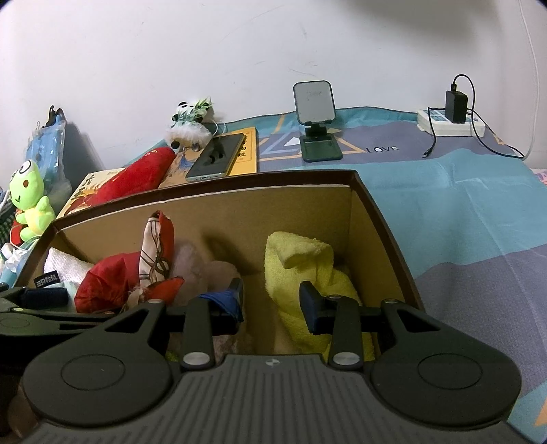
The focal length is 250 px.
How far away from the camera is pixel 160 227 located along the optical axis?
160 mm

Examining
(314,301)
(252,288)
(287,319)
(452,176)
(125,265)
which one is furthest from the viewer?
(452,176)

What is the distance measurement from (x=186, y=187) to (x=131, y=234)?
0.080 meters

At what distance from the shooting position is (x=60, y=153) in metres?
0.437

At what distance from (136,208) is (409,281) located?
0.725 ft

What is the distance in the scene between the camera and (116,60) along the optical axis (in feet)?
1.346

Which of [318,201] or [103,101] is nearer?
[318,201]

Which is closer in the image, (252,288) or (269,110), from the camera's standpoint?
(252,288)

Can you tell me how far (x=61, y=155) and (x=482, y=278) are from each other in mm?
801

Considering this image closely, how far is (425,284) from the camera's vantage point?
205 mm

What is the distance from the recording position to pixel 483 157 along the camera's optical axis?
0.346 m

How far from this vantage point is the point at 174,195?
210mm

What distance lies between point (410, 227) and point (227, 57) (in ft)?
1.507

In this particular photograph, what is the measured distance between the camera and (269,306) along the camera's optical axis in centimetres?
22.2

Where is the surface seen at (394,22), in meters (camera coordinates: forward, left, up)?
(0.358, -0.249, 0.412)

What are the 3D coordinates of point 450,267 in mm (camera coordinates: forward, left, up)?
(214, -181, -47)

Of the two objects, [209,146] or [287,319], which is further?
[209,146]

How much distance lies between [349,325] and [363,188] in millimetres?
115

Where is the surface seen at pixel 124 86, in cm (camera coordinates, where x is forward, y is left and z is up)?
(45.6, 34.8, 31.5)

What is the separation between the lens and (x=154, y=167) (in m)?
0.418

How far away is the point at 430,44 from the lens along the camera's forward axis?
0.375 metres

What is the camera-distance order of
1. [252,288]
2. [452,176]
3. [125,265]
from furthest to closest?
[452,176] > [252,288] > [125,265]

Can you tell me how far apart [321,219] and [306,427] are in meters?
0.184
